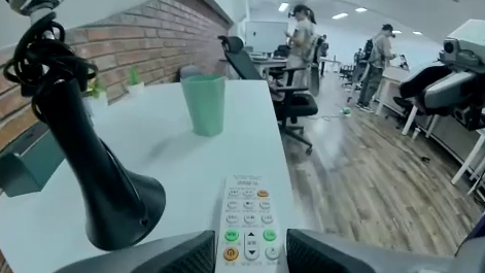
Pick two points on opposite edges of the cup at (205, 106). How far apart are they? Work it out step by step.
True span: about 5.7 cm
Endpoints: (187, 106), (223, 106)
Apparent span = 223 - 187 = 36 px
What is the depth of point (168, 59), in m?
0.853
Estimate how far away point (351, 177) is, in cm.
124.8
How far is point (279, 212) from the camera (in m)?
0.146
